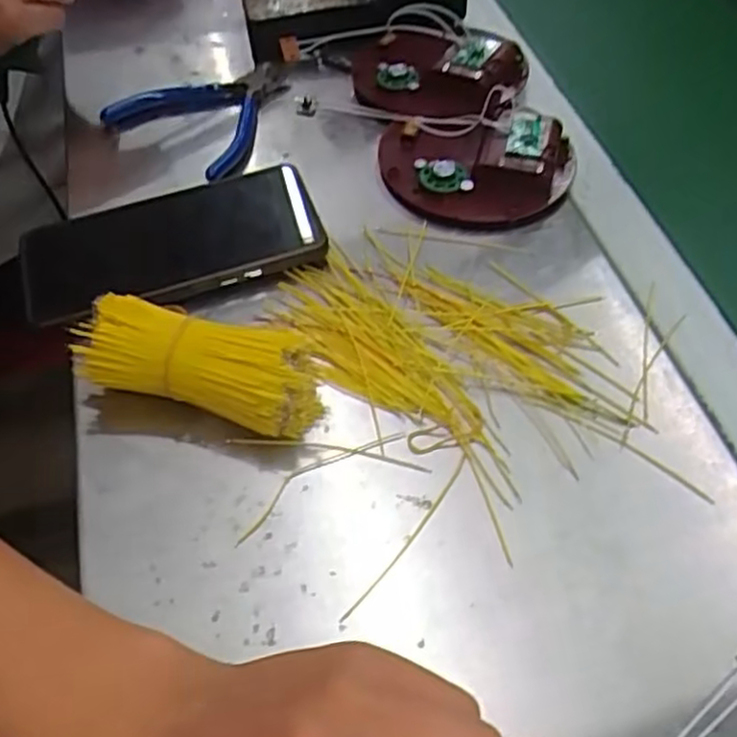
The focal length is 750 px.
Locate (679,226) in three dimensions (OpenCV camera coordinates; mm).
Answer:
(667, -303, 1583)

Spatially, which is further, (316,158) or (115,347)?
(316,158)

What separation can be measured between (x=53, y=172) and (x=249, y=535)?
0.480 meters

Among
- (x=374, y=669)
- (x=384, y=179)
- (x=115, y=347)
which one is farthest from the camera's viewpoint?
(x=384, y=179)

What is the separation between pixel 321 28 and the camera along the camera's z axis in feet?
1.817

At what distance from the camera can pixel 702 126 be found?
147.2 cm

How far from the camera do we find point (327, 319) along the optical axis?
15.51 inches

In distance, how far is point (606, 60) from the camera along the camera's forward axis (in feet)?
4.662

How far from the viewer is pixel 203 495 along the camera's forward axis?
33.8cm

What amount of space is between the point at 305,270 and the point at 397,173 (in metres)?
0.095

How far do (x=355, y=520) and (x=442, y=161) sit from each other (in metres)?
0.232

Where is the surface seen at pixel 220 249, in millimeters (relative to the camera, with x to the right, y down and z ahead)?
(-88, -71, 446)

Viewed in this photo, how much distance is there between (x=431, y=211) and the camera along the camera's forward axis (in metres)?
0.444

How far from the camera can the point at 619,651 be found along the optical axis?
294 mm

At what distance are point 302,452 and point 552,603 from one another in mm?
131

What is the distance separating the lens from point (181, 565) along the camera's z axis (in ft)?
1.054

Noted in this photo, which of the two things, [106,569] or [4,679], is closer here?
[4,679]

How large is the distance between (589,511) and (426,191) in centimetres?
21.9

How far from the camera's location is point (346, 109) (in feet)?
1.695

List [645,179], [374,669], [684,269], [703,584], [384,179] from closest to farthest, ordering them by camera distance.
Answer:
[374,669] → [703,584] → [684,269] → [384,179] → [645,179]

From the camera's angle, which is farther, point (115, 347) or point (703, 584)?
point (115, 347)

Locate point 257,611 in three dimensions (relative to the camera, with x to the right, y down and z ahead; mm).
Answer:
(-45, 100, 307)

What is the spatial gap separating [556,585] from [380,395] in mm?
121
